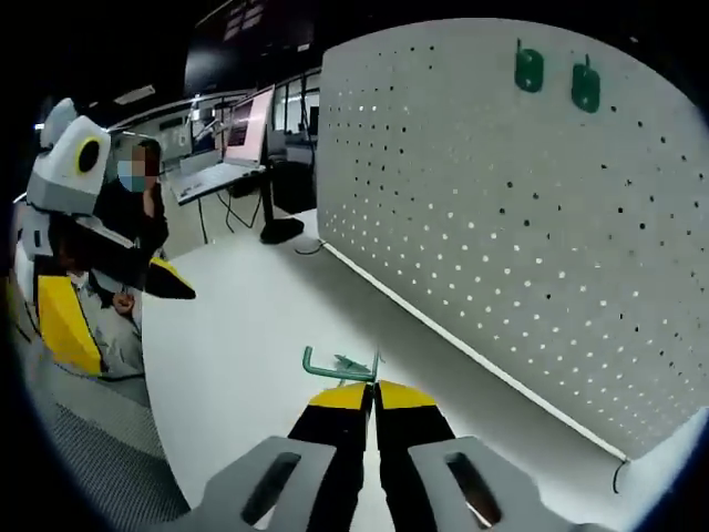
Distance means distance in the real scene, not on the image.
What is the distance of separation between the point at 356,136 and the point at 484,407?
375 millimetres

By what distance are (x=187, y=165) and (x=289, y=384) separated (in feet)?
13.640

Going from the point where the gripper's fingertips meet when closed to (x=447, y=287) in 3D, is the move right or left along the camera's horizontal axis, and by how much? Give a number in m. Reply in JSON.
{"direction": "right", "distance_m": 0.082}

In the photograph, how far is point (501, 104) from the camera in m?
0.137

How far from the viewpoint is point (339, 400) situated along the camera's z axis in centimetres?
8.3

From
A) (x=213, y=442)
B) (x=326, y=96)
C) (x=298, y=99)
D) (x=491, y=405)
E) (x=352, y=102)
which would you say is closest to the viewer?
(x=213, y=442)

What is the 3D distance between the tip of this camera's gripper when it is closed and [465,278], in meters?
0.154

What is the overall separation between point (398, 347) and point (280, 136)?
417.1 centimetres

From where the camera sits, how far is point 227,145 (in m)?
0.668

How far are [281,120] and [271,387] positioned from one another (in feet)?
19.636

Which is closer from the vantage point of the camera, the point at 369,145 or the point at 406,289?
the point at 369,145

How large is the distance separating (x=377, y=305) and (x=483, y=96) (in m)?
0.291

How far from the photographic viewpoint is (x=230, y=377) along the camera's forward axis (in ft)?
0.705

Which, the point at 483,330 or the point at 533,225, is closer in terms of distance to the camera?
the point at 533,225

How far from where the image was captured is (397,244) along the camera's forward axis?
30.2 cm

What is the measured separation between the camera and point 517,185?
16.1 centimetres

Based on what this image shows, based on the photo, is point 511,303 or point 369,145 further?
point 369,145

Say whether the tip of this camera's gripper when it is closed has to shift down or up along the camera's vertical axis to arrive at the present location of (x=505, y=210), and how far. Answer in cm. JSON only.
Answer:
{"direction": "up", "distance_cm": 11.1}

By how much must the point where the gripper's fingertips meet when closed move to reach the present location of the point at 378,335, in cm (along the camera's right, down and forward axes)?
(0.2, 2.5, 16.2)

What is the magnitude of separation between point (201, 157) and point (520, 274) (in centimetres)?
437.4

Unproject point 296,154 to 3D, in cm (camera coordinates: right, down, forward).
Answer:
(-85.6, -140.9, 246.3)

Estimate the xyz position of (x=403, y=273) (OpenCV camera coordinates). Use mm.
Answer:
(48, 1, 312)

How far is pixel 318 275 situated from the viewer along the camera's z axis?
38.0 cm

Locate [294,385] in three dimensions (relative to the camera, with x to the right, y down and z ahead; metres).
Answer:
(-0.079, 0.121, 0.222)

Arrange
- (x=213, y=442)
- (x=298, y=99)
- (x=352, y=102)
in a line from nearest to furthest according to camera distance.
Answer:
(x=213, y=442) < (x=352, y=102) < (x=298, y=99)

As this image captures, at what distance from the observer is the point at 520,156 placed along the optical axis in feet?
0.485

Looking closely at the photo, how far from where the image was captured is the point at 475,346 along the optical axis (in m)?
0.256
